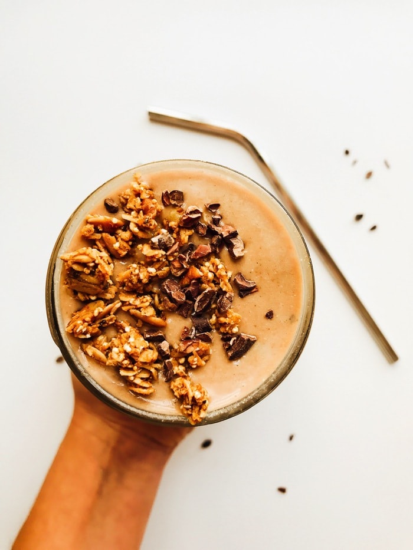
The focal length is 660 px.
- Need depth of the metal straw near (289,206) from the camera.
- 385 mm
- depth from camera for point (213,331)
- 290 mm
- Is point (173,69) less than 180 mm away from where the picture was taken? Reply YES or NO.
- NO
